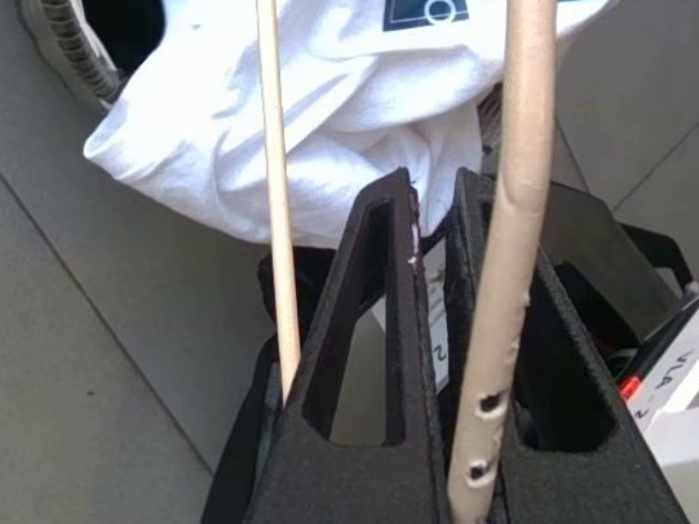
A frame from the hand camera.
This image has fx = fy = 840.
Operator: does the spot at pixel column 465, row 75 sit closer to the lens than the spot at pixel column 140, row 479 does
Robot: Yes
Operator: Work out how far the spot at pixel column 588, row 150 is from the spot at pixel column 398, row 98.
Robot: 27.4 in
Operator: I want to know how far the spot at pixel column 128, row 18 is from the spot at pixel column 465, row 75.
Robot: 7.4 in
